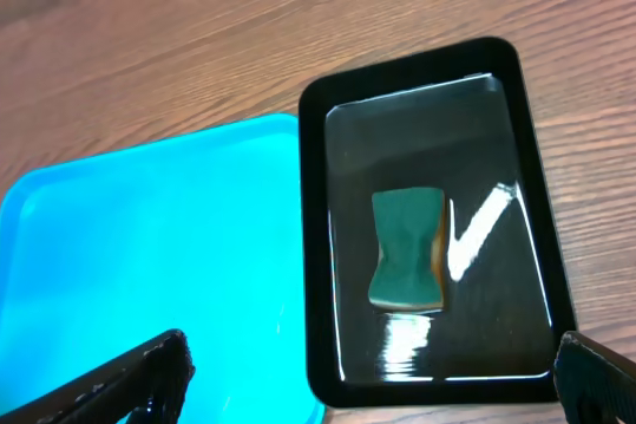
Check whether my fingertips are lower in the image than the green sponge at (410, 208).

yes

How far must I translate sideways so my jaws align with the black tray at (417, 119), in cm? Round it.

right 4

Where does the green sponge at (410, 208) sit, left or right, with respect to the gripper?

right

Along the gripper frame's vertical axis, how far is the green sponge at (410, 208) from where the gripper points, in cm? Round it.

down 5

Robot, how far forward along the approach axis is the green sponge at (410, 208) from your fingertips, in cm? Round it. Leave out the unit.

20

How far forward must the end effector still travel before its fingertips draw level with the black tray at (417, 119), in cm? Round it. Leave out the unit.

28

